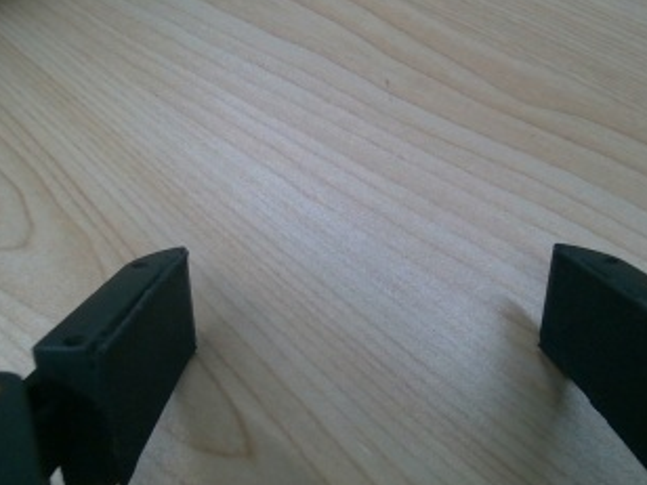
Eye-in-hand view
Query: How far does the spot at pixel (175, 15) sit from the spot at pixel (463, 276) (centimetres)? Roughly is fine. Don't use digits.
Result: Thirteen centimetres.
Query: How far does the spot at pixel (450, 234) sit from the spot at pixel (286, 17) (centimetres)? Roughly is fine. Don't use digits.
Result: Ten centimetres.
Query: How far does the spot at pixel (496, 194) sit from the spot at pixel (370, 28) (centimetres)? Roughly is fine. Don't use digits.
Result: Eight centimetres.
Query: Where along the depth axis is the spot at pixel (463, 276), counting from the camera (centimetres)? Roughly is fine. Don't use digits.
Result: Eleven centimetres.
